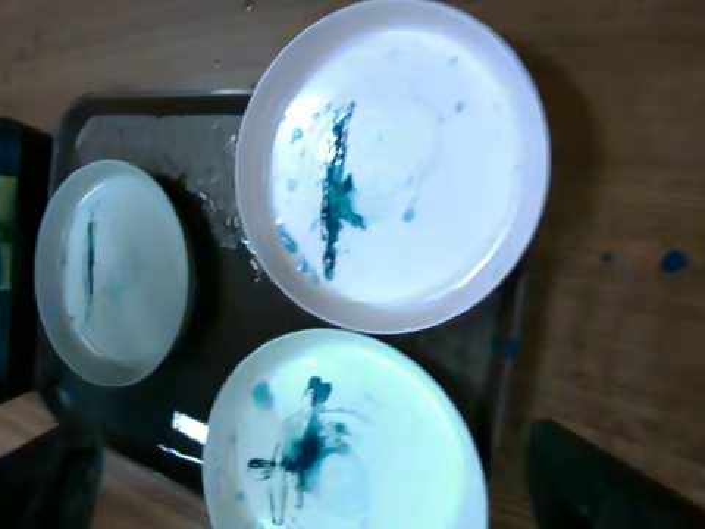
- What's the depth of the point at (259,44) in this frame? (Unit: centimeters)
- 33.5 cm
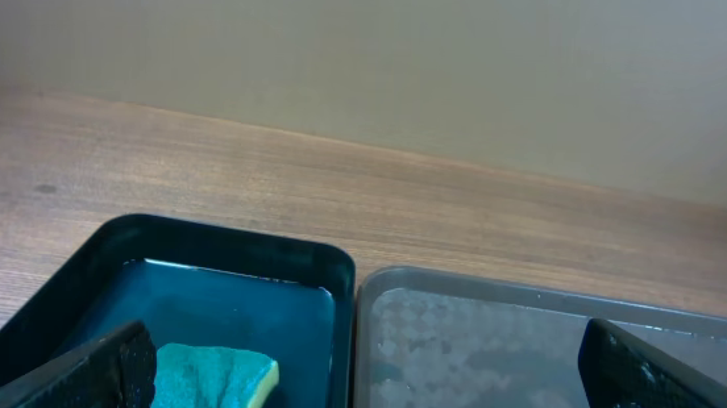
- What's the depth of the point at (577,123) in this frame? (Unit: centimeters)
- 59.8 cm
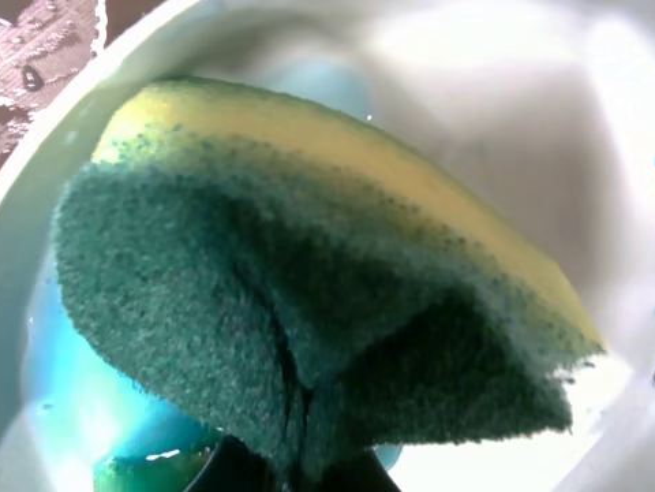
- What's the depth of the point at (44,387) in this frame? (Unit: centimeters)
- 8.7 cm
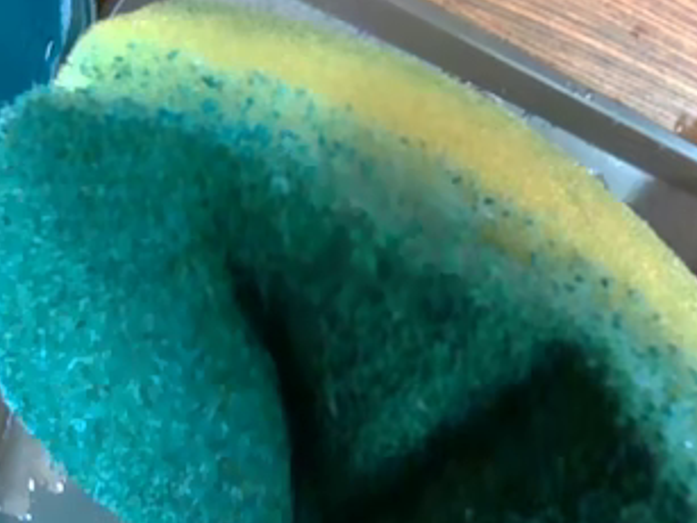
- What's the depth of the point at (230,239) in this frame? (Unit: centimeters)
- 6.9 cm
